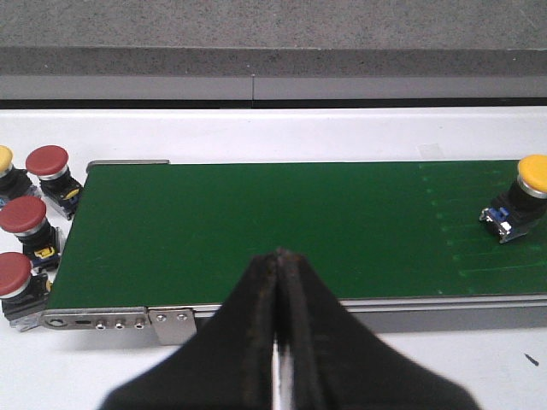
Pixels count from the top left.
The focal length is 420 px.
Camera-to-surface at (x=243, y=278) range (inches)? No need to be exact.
4
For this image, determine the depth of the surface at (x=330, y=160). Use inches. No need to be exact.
21
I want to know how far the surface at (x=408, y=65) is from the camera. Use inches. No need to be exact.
21
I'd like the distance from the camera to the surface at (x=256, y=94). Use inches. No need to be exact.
22
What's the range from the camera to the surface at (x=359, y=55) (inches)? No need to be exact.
20
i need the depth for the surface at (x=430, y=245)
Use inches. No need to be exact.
14
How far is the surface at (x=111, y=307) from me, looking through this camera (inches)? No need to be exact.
12
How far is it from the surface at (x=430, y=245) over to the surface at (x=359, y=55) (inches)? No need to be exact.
10
